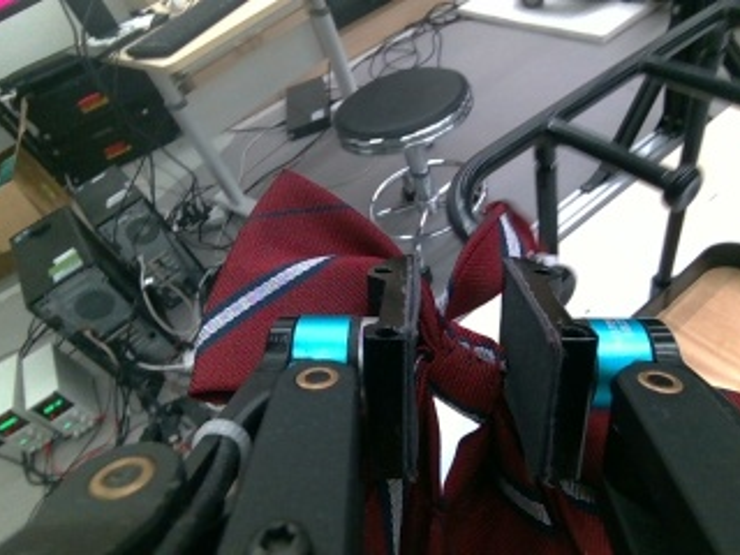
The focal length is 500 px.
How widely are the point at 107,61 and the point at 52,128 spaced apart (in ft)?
4.00

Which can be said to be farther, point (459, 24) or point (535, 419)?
point (459, 24)

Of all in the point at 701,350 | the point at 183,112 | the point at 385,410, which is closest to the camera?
the point at 385,410

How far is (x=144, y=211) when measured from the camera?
4.547 feet

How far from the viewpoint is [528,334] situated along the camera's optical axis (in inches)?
3.38

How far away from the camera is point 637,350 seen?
0.07 m

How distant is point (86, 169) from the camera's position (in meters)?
2.33

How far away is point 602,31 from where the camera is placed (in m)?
1.86

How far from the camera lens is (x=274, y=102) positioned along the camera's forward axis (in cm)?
240.5

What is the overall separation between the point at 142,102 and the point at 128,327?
1.36m

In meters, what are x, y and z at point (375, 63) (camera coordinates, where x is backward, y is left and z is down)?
(-2.386, -0.032, -1.016)

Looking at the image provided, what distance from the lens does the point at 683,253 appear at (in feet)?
1.08

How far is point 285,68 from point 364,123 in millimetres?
757

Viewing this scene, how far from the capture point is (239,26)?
1.10 meters

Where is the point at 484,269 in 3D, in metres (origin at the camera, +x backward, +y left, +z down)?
(-0.128, -0.030, -0.002)

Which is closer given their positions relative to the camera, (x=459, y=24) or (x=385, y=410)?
(x=385, y=410)
